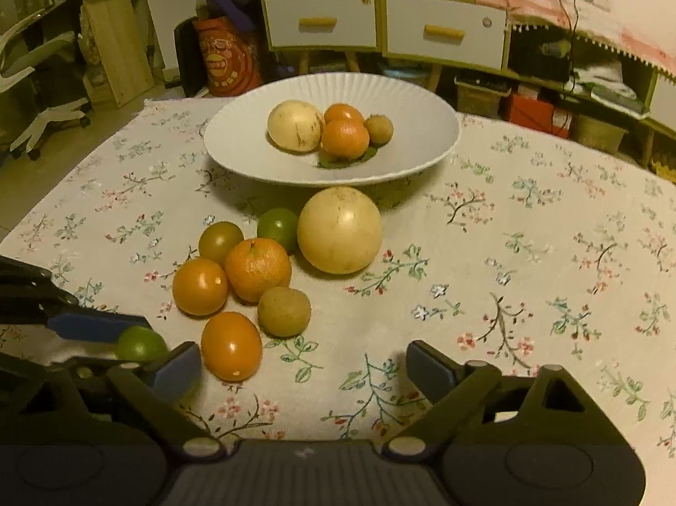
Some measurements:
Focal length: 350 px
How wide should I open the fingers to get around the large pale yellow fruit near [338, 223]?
I'd estimate 0.048m.
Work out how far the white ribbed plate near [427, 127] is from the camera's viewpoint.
0.264m or so.
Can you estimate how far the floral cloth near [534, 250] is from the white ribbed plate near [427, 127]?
I get 0.135m.
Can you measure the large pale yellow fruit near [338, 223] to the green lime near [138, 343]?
Around 0.122m, point to point.
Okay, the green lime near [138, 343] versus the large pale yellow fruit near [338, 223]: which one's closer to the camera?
It looks like the green lime is nearer.
